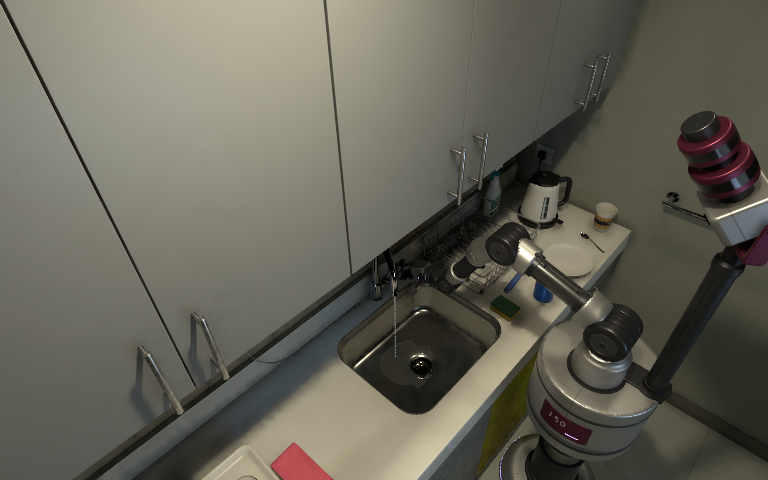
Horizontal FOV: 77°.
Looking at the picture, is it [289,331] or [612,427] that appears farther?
[289,331]

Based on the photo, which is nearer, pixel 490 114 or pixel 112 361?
pixel 112 361

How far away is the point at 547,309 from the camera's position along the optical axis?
1836mm

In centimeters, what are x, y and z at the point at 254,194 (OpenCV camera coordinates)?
(-21.4, -7.5, 80.4)

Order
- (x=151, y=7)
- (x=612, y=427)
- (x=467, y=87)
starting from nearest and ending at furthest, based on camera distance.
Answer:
(x=151, y=7), (x=467, y=87), (x=612, y=427)

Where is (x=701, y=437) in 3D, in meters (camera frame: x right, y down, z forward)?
(1.543, 0.960, 2.369)

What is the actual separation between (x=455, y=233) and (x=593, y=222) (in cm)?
63.5

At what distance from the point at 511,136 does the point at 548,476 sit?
122.2 cm

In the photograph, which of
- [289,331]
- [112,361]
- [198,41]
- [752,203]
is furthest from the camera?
[289,331]

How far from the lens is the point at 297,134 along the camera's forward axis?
2.673 feet

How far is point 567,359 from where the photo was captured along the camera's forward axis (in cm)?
140.9

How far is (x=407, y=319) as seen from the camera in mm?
2020

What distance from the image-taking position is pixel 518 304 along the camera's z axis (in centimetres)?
185.8

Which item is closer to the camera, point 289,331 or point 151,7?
point 151,7

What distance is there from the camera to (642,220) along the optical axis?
2119 mm

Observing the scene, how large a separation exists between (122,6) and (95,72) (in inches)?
3.13

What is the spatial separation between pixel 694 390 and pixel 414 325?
148.4 centimetres

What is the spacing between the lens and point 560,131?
2180 millimetres

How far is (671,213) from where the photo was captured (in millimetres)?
2014

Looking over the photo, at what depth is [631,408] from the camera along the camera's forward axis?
1292 mm

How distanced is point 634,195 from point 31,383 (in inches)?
84.32

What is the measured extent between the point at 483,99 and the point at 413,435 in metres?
0.991

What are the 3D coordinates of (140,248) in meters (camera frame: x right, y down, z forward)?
(-0.347, 0.012, 0.694)
